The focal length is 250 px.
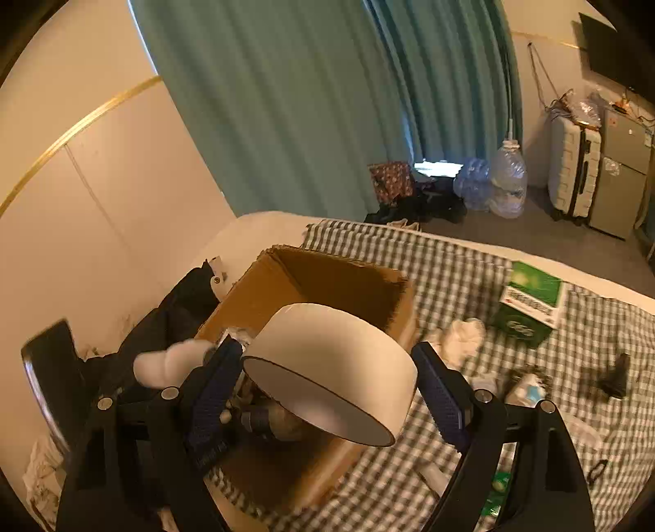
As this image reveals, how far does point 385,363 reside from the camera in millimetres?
87

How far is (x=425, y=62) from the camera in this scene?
105.1cm

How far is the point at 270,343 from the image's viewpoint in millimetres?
92

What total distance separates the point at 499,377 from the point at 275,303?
0.327 metres

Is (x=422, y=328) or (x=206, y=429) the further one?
(x=422, y=328)

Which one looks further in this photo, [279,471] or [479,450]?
[279,471]

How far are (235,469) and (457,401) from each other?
1.013 feet

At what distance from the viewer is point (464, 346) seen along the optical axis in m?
0.283

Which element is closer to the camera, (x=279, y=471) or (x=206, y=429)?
(x=206, y=429)

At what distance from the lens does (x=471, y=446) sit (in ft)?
0.154

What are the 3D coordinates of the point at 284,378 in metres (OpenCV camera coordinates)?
(-0.018, 0.044, 0.092)

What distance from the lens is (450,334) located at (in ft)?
0.976

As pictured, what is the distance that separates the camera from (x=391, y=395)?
82 millimetres

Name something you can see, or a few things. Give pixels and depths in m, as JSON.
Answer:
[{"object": "checked cloth", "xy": [450, 270], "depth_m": 0.365}, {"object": "white round container", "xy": [331, 364], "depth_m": 0.082}, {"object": "green carton", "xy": [530, 300], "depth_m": 0.235}]

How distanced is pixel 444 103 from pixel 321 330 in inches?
68.42

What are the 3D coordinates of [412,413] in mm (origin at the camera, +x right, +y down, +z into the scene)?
(99, 177, 254)

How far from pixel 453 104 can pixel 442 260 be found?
4.890ft

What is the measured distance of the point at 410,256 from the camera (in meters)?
0.404
